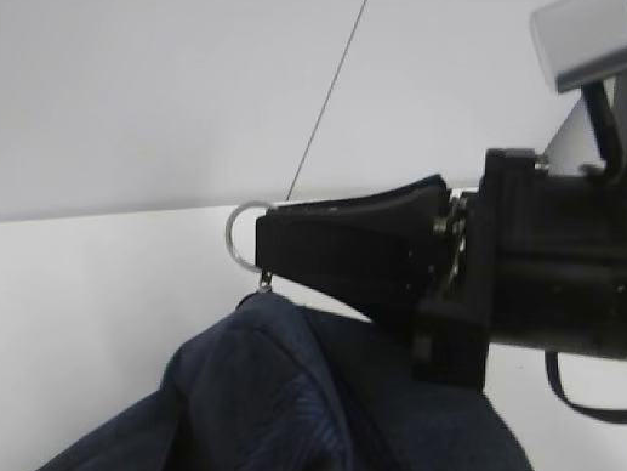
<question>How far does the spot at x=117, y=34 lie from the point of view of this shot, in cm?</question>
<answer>~36.7cm</answer>
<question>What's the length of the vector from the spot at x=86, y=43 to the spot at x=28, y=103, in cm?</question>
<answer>~5.2cm</answer>
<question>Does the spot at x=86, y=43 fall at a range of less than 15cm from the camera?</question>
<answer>no</answer>
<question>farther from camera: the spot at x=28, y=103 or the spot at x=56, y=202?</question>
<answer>the spot at x=56, y=202</answer>
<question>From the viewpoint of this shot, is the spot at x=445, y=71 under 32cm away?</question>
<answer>no</answer>
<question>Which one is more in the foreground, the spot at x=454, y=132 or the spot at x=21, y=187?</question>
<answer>the spot at x=21, y=187</answer>
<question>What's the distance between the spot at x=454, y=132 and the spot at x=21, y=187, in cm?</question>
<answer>~40.9cm</answer>
